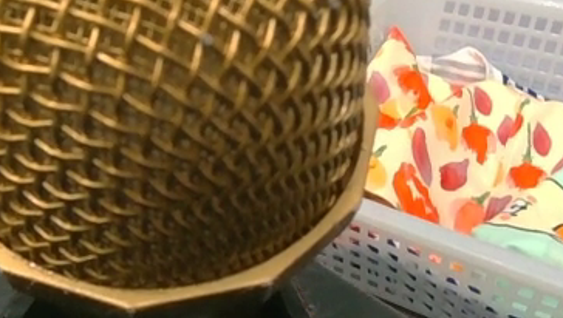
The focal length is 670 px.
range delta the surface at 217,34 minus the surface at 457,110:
-392 mm
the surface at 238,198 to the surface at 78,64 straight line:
23 mm
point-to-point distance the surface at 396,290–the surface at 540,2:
238 mm
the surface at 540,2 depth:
490 mm
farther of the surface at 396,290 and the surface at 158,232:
the surface at 396,290
